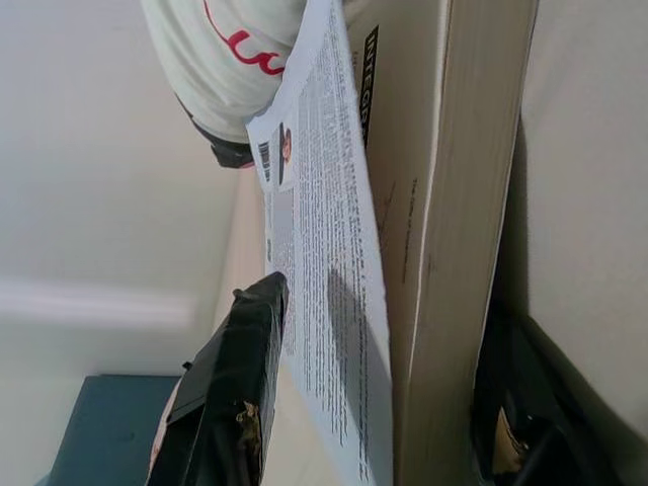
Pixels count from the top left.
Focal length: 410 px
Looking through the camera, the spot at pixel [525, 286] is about 82 mm away.
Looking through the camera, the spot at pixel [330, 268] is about 124 mm away.
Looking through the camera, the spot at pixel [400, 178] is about 83 mm away.
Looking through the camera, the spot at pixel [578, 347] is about 72 mm away.
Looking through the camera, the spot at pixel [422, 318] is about 74 mm away.
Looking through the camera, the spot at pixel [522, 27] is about 76 mm away.
